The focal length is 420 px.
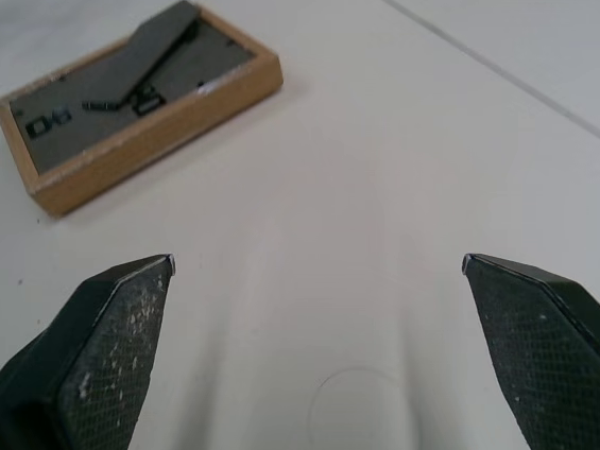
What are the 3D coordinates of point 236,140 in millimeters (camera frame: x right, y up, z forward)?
(-36, 47, 234)

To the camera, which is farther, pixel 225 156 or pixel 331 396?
pixel 225 156

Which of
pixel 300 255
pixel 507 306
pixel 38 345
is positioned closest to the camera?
pixel 38 345

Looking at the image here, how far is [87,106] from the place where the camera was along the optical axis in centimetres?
22.9

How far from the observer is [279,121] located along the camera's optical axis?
0.24 meters

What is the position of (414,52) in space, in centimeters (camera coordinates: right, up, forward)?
(6.8, 10.3, 25.2)

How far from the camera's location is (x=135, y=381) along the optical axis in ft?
0.25

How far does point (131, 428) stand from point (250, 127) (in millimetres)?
189

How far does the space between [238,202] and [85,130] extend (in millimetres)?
93

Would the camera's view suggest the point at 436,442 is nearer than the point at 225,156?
Yes

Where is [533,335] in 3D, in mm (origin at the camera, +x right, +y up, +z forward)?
(42, -20, 76)

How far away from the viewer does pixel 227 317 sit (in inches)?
6.59

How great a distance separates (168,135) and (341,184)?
0.315ft

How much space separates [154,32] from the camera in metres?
0.26

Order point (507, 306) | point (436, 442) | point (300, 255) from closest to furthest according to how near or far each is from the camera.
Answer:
point (507, 306)
point (436, 442)
point (300, 255)

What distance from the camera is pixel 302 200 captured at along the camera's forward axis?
0.651ft

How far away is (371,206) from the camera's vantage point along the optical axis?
18.8 cm

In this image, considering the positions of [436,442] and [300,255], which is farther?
[300,255]

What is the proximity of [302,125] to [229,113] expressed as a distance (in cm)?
4.2

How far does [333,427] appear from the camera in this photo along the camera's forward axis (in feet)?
0.45

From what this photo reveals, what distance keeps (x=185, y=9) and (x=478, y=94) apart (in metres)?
0.19

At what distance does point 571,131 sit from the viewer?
0.20 meters

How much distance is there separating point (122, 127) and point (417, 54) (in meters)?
0.17
